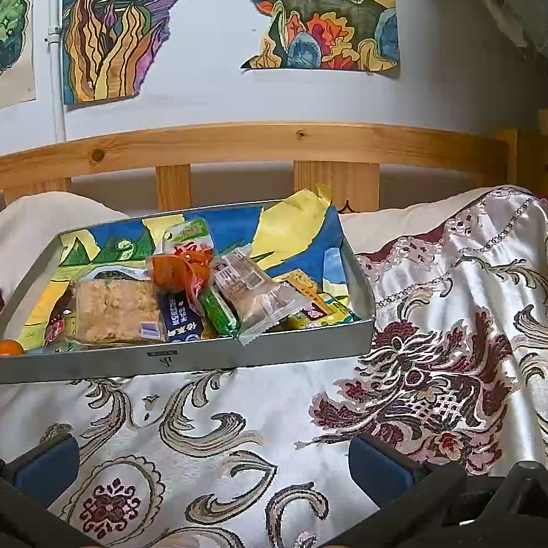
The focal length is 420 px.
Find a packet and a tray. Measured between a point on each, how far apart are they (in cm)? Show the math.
Packet: at (114, 312), depth ≈ 35.7 cm
Tray: at (344, 340), depth ≈ 31.0 cm
Offset in the image plane ≈ 18.8 cm
Depth offset = 35.7 − 31.0 = 4.7 cm
Total distance = √(offset in the image plane² + depth offset²) = √(18.8² + 4.7²) = 19.4 cm
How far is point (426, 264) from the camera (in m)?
0.38
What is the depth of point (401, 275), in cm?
37.3
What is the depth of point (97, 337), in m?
0.33
